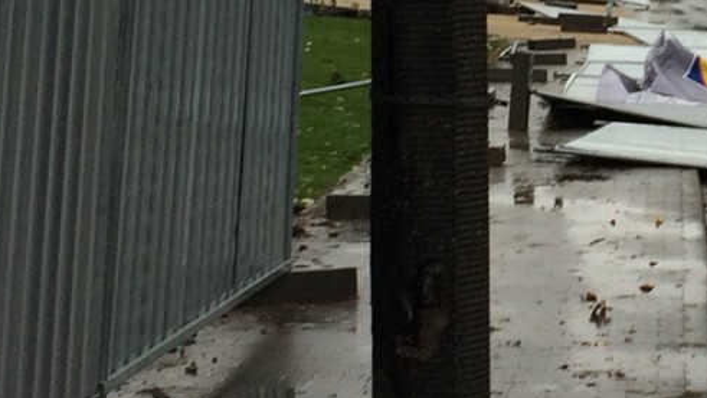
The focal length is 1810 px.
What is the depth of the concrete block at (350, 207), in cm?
959.4
